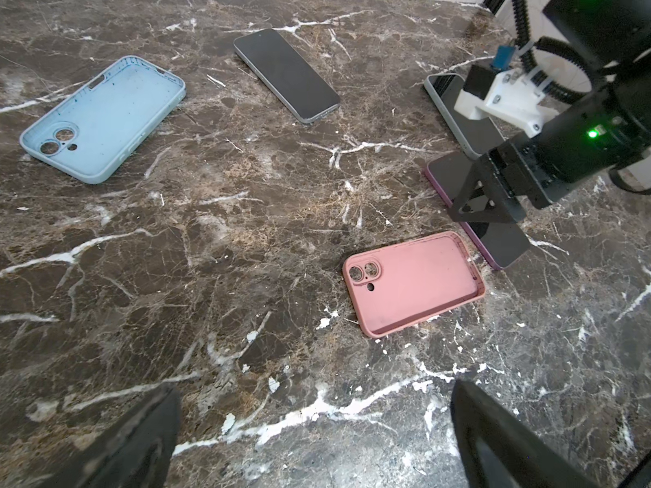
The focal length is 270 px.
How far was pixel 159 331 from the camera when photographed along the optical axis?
0.208 m

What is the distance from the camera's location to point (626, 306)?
35.3 centimetres

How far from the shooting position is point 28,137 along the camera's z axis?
0.232 m

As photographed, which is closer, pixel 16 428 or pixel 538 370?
pixel 16 428

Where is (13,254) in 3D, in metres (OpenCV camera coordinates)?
(-0.241, 0.008, 0.202)

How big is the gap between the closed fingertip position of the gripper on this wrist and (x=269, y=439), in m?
0.140

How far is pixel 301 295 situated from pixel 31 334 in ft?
0.648

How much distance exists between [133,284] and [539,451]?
0.255 metres

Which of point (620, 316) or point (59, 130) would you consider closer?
point (59, 130)

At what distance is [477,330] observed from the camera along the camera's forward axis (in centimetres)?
28.3

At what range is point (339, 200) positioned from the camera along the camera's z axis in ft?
0.997

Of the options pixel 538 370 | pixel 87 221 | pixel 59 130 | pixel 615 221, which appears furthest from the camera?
pixel 615 221

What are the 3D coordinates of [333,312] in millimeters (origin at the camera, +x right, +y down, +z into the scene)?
(7, 59, 251)

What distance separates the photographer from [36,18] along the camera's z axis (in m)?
0.295

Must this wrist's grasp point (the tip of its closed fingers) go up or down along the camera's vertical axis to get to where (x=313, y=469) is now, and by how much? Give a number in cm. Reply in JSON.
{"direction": "down", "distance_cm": 10.3}

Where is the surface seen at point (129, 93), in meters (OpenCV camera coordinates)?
(-0.209, -0.149, 0.283)

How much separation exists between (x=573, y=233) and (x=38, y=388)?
0.575m

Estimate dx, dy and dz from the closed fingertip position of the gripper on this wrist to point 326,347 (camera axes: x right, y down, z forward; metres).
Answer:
(0.004, 0.033, 0.143)

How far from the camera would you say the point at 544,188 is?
244 mm

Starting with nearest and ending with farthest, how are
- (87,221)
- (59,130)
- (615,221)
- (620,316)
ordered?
(87,221)
(59,130)
(620,316)
(615,221)

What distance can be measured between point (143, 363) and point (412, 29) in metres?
0.606

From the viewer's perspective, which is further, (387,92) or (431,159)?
(387,92)

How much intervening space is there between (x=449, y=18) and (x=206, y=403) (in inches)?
28.20

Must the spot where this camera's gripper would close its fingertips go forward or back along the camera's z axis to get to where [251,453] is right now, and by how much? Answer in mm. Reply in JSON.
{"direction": "forward", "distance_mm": 100}

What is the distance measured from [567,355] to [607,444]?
0.075 meters

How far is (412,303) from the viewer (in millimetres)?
274

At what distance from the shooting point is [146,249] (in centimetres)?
22.9
